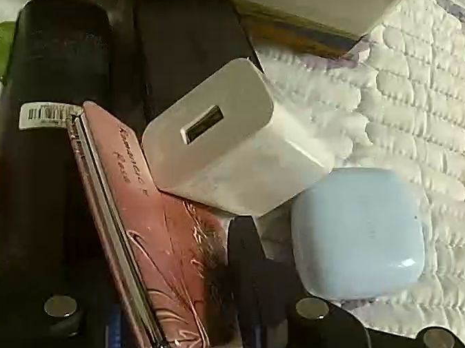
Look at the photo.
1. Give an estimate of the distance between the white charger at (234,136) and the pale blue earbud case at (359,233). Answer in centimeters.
6.1 cm.
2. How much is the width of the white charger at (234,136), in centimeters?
3.6 cm.
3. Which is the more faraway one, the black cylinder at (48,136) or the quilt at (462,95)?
The quilt.
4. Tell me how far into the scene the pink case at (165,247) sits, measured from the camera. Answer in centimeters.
9.5 cm.
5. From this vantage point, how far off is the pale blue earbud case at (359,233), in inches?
5.0 in.
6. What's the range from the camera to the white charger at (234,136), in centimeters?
10.2 cm.
